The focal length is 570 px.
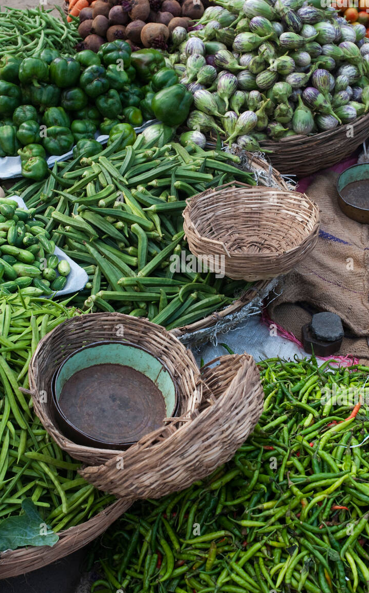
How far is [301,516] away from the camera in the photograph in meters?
2.20

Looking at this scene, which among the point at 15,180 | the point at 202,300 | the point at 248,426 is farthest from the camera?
the point at 15,180

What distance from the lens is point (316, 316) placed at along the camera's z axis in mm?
3524

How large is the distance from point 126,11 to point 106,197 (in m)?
2.11

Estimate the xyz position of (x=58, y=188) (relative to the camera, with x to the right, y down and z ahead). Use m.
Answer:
(-0.81, -0.70, 3.68)

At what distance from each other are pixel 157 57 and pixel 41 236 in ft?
6.24

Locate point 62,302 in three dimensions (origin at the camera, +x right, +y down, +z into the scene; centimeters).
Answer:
(-60, 3, 281)

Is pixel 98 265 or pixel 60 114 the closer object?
pixel 98 265

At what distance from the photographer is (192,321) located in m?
3.03

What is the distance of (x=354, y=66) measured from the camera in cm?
430

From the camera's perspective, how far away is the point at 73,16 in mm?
5031

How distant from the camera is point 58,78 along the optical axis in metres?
3.95

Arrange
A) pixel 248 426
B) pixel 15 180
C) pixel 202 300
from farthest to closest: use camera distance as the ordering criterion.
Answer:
pixel 15 180 → pixel 202 300 → pixel 248 426

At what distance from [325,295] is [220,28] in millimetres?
2150

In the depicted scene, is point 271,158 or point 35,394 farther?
point 271,158

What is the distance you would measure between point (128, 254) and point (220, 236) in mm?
541

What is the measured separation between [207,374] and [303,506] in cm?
63

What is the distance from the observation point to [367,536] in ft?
7.08

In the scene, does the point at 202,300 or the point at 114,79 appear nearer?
the point at 202,300

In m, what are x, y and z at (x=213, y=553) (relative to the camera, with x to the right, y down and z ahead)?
(0.11, 0.98, 2.19)

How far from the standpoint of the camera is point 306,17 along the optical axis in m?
4.12

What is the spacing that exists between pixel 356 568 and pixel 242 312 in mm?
1416

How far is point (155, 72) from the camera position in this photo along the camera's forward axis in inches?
170
